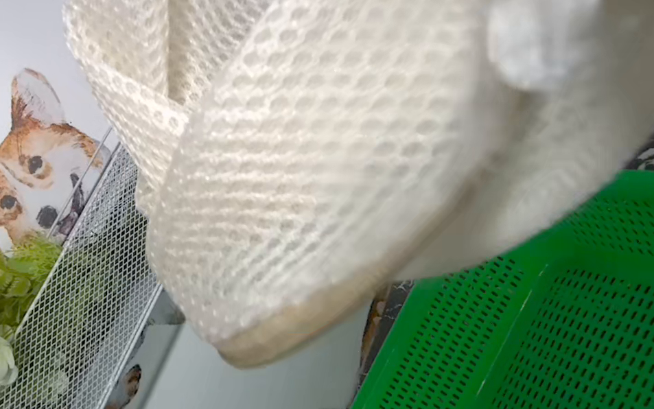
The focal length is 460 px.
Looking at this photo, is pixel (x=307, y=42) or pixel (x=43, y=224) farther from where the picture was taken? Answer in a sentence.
Depth comparison of pixel (x=307, y=42) and pixel (x=43, y=224): the farther is pixel (x=43, y=224).

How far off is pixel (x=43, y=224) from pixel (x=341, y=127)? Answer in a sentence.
The estimated distance from pixel (x=43, y=224) to pixel (x=341, y=127) is 51.4 centimeters.

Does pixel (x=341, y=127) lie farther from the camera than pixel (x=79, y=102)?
Nope

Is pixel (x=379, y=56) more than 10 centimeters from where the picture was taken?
Nope

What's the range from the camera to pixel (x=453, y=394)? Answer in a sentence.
From the lens, pixel (x=453, y=394) is about 53.8 centimeters away.

